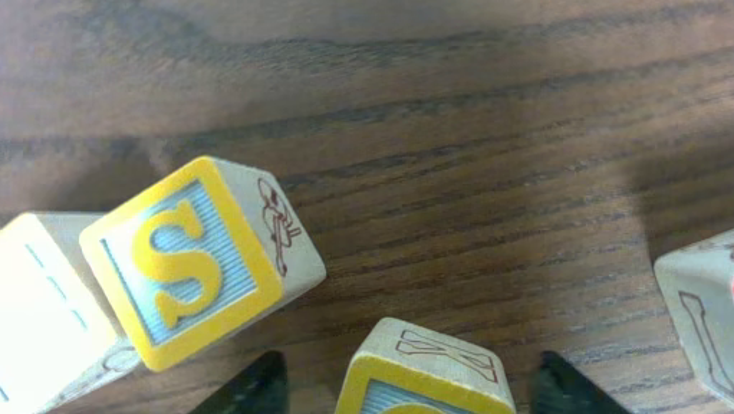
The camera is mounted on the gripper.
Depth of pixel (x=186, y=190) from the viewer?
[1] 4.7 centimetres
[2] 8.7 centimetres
2

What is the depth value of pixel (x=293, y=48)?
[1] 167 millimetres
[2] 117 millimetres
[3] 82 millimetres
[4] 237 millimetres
2

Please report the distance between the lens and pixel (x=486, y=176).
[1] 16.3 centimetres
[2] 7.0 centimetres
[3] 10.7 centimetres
3

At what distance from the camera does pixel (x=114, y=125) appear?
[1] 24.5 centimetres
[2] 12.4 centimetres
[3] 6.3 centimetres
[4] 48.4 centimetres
2

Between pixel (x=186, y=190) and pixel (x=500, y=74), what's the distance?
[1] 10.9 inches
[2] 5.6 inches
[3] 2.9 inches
3

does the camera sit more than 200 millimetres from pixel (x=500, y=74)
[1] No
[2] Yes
1

